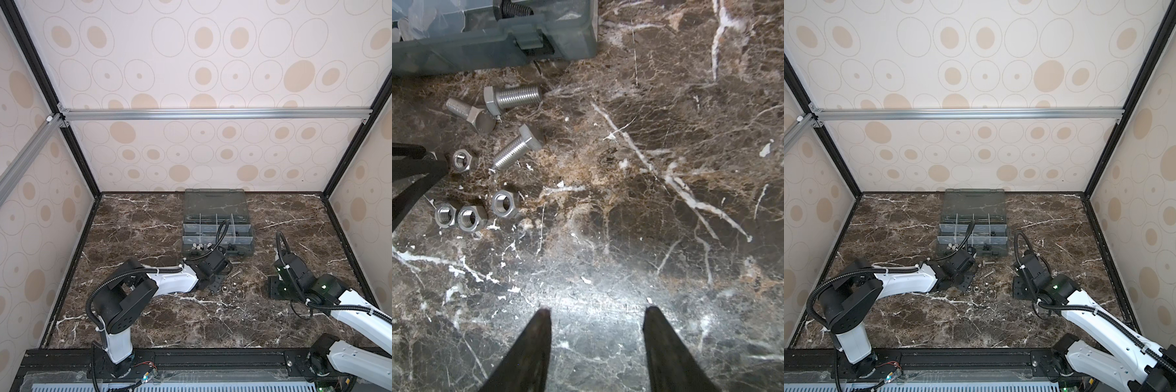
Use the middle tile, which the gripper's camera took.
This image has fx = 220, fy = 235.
[request] Please tell me whether the spot at x=433, y=368 or the spot at x=506, y=32 is farther from the camera.
A. the spot at x=506, y=32 B. the spot at x=433, y=368
[reply] B.
[request] What's the camera depth reading for the grey organiser box @ x=455, y=51?
A. 11.0 cm B. 19.8 cm
[reply] B.
[request] Estimate the distance between the camera and the spot at x=765, y=74.
A. 25.9 cm B. 17.2 cm
[reply] B.
[request] From where this photo was taken, how far away is the spot at x=678, y=112?
A. 13.0 cm B. 18.7 cm C. 9.0 cm
[reply] B.
[request] How far back from the lens is the spot at x=581, y=257?
A. 132.3 cm B. 71.0 cm C. 20.4 cm D. 38.1 cm
[reply] C.
[request] What is the depth value of the spot at x=706, y=178?
A. 10.1 cm B. 18.0 cm
[reply] B.
[request] Tell me the distance from the viewpoint to the spot at x=445, y=376.
A. 5.6 cm B. 23.7 cm C. 11.5 cm D. 48.8 cm
[reply] B.
